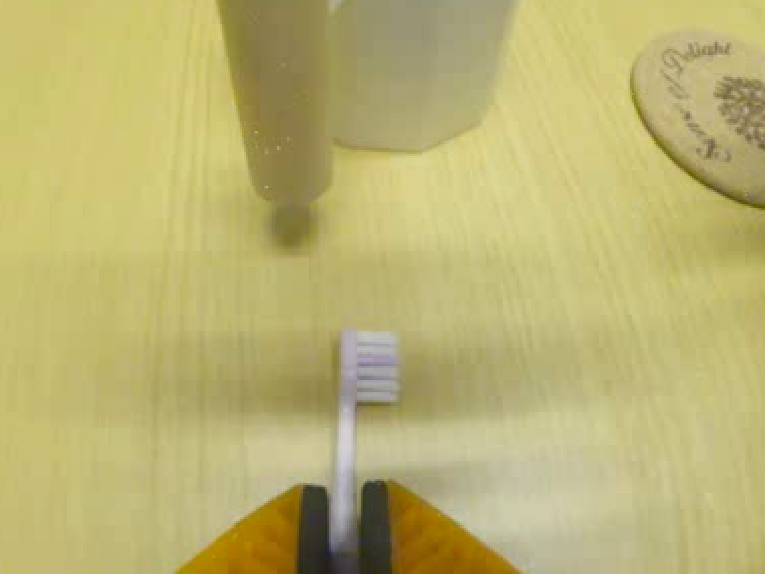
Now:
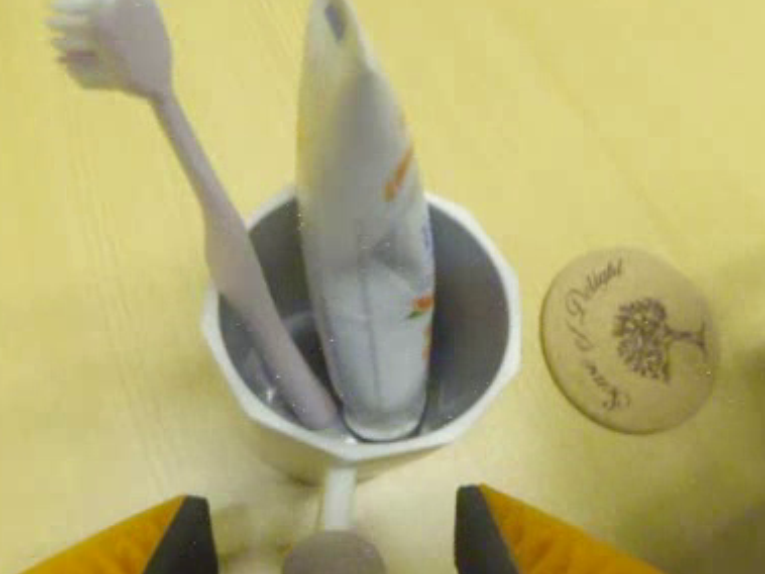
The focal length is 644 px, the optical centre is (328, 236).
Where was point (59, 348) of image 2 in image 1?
[136, 14]
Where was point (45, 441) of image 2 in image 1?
[83, 75]
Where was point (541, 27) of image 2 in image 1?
out of view
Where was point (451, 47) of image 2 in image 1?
out of view
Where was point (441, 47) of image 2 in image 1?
out of view
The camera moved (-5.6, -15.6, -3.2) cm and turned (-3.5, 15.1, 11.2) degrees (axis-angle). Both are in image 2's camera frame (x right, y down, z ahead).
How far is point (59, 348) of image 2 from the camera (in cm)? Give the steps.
In image 1: (136, 14)
Lens distortion: too large to triangulate
Estimated depth: about 25.4 cm
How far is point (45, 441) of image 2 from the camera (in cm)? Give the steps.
In image 1: (83, 75)
Lens distortion: too large to triangulate
Estimated depth: about 23.3 cm
